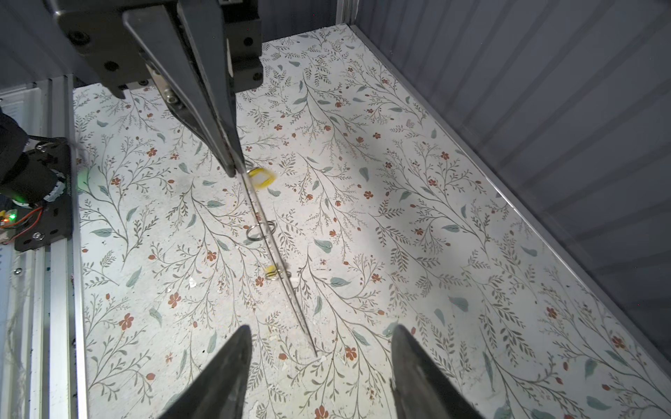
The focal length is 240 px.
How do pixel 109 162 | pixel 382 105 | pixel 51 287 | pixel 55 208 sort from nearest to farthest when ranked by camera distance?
pixel 51 287 < pixel 55 208 < pixel 109 162 < pixel 382 105

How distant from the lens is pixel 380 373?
1.045 feet

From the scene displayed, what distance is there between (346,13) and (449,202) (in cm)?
63.6

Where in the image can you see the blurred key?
[259, 177]

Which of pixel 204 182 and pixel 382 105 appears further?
pixel 382 105

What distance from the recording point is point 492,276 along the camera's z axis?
15.18 inches

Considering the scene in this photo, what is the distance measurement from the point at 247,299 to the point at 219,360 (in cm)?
30.6

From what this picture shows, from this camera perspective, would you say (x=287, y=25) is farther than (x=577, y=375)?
Yes

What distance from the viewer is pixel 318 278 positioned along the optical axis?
0.370m

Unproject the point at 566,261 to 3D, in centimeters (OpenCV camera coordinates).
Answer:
(41.9, 9.3, 40.4)

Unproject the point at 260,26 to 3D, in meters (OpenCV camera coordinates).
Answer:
(-0.043, -0.115, 0.163)

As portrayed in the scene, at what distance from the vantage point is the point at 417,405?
7.2 centimetres

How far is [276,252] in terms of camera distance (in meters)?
0.380

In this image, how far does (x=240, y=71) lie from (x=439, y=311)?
0.388 meters

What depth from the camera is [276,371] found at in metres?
0.314

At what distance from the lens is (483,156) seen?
0.516 m

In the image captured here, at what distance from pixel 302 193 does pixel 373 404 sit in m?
0.311

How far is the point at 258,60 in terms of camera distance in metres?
0.179

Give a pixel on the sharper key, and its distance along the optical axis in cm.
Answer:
(272,271), 37.2 cm
